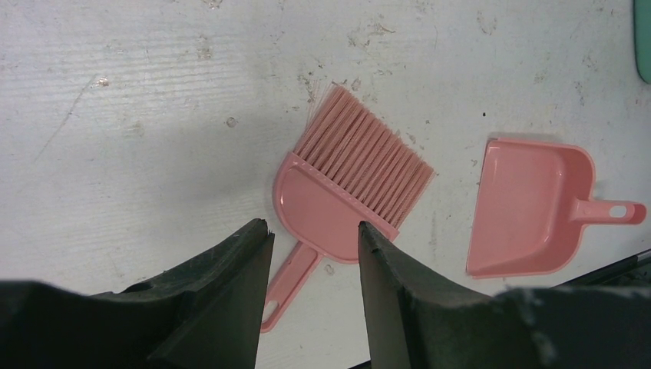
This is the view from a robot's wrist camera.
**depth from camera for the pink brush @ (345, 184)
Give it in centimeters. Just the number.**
27.2

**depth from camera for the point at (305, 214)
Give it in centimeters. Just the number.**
26.4

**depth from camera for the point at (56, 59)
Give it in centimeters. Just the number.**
18.7

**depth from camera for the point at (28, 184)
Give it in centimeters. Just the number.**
19.5

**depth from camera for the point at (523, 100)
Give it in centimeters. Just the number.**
32.8

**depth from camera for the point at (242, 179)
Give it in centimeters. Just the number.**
24.1

